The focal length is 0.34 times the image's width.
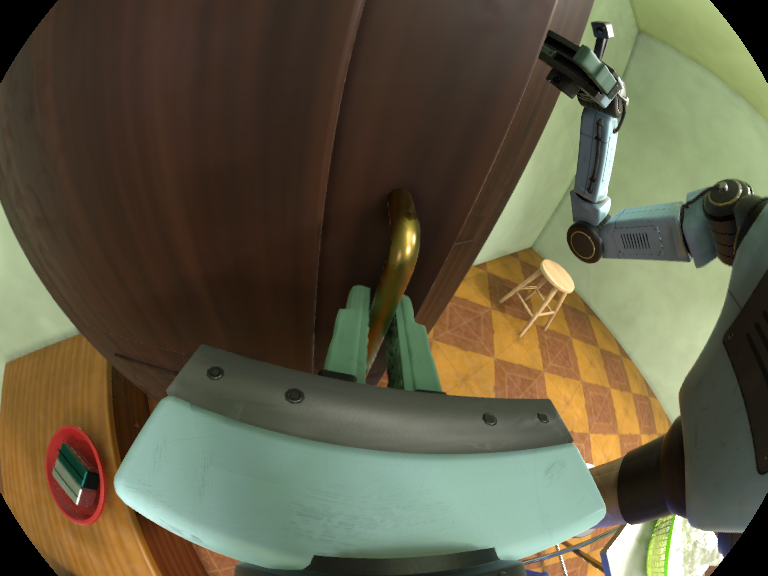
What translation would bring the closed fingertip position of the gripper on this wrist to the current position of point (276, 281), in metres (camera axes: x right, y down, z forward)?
(-0.062, -0.014, -0.003)

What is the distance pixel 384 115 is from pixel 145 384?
0.554 m

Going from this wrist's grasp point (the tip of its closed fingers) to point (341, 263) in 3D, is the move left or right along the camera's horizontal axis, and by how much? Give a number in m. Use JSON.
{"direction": "left", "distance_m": 0.021}

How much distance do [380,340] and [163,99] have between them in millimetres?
164

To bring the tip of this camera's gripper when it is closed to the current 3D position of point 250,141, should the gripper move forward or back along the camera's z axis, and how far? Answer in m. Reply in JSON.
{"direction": "back", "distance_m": 0.064}

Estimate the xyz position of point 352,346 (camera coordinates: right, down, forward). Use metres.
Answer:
(-0.012, 0.022, 0.096)

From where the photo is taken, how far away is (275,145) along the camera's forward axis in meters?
0.091

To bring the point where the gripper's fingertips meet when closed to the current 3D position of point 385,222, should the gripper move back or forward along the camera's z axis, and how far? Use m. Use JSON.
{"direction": "back", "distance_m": 0.021}

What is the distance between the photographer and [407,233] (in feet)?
0.320

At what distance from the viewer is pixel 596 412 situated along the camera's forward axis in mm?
1290

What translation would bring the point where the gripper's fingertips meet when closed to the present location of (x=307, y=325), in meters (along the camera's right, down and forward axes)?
(-0.052, 0.018, 0.032)

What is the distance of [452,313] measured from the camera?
1.624 meters

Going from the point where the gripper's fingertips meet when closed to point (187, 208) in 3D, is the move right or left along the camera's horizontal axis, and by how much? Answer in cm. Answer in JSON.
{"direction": "left", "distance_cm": 9.9}

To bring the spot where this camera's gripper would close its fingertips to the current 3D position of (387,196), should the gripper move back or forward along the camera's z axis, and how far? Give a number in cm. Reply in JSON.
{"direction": "back", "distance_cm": 3.2}

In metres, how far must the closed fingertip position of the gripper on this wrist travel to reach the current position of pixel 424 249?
0.042

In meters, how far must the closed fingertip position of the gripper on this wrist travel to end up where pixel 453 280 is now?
0.701

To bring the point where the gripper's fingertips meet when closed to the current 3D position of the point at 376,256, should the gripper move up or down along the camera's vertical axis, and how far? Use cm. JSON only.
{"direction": "up", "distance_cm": 2.8}

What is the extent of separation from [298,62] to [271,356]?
22.2cm

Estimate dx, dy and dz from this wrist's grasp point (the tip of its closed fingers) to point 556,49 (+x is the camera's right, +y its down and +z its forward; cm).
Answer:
(21.1, -29.6, 1.7)

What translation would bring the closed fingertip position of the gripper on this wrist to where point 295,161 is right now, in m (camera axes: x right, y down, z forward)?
(-0.034, -0.063, -0.054)
